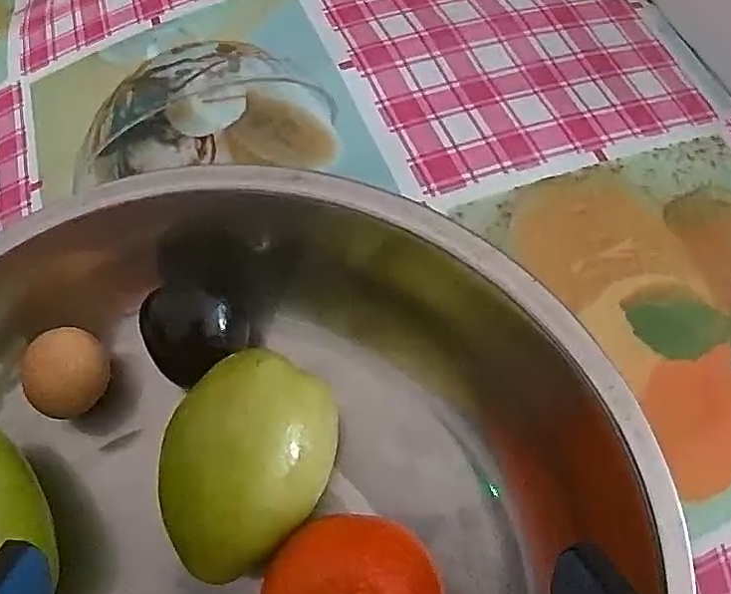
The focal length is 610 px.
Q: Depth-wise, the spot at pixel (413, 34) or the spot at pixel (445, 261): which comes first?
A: The spot at pixel (445, 261).
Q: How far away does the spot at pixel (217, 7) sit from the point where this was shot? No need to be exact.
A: 224 mm.
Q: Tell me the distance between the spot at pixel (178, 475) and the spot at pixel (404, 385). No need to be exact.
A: 63 mm.
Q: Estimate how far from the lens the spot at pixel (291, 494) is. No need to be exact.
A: 123 mm.
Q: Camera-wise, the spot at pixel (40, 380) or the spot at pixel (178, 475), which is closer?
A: The spot at pixel (178, 475).
